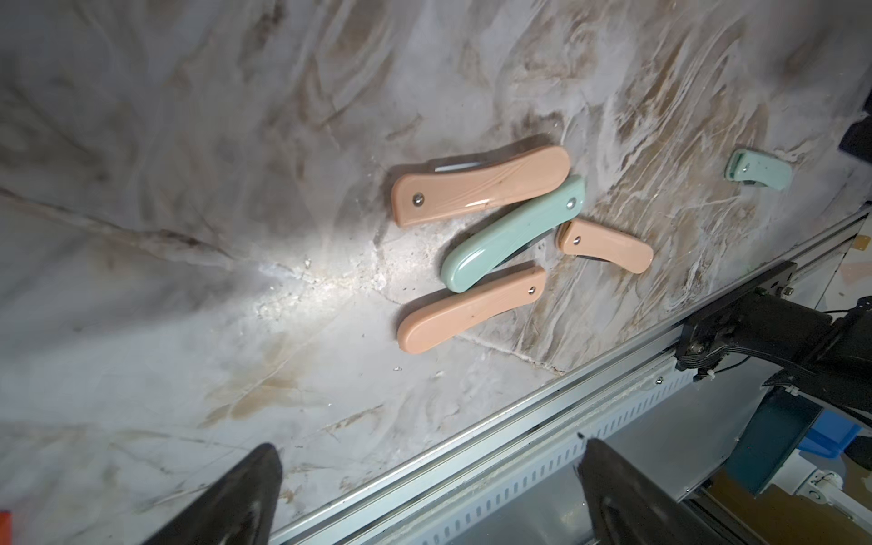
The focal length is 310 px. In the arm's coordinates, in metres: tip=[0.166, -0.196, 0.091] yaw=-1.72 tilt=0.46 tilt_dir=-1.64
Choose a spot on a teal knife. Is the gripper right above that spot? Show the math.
Teal knife: at (552, 209)
Where the gripper would land: (362, 324)
Offset right in the picture ≈ 0.110 m
Offset up in the picture ≈ 0.048 m
Picture right, in the arm's axes = (cos(yaw), sin(yaw)) = (cos(-1.72), sin(-1.72)) = (-0.149, -0.989)
Picture up, in the arm's axes = (-sin(yaw), cos(yaw)) = (0.989, -0.149)
Move = offset right × picture right + offset up × picture up = 0.110 × (-0.149, -0.989) + 0.048 × (0.989, -0.149) = (0.031, -0.116) m
New position = tip + move = (0.166, -0.196) + (0.031, -0.116) = (0.197, -0.312) m
Length of the move = √(0.031² + (-0.116)²) = 0.120 m
Lined up (within 0.02 m)? 0.120 ≥ 0.02, so no
